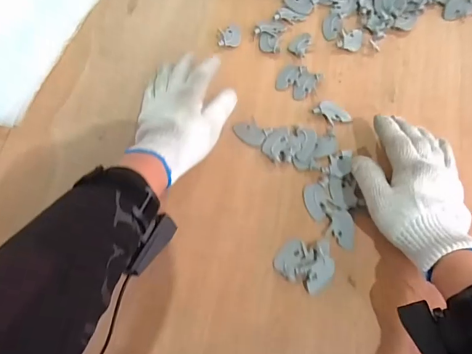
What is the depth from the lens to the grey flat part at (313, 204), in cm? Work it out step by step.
Edges: (316, 183), (316, 221)
True size across the line of sight ≈ 4.4 cm
Size in pixels = 221 - 183 = 38 px
Focal length ≈ 350 px
Distance from the camera = focal length × true size / size in pixels = 350 × 4.4 / 38 = 40.5 cm
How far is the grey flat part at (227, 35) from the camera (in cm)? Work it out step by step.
Edges: (218, 36), (241, 36)
True size across the line of sight ≈ 3.4 cm
Size in pixels = 241 - 218 = 23 px
Distance from the camera = focal length × true size / size in pixels = 350 × 3.4 / 23 = 51.7 cm
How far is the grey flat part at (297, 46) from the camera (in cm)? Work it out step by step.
Edges: (308, 33), (293, 55)
True size across the line of sight ≈ 3.7 cm
Size in pixels = √((308 - 293)² + (55 - 33)²) = 27 px
Distance from the camera = focal length × true size / size in pixels = 350 × 3.7 / 27 = 48.0 cm
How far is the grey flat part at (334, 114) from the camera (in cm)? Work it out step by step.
Edges: (319, 102), (349, 122)
True size across the line of sight ≈ 4.6 cm
Size in pixels = √((349 - 319)² + (122 - 102)²) = 36 px
Distance from the camera = focal length × true size / size in pixels = 350 × 4.6 / 36 = 44.7 cm
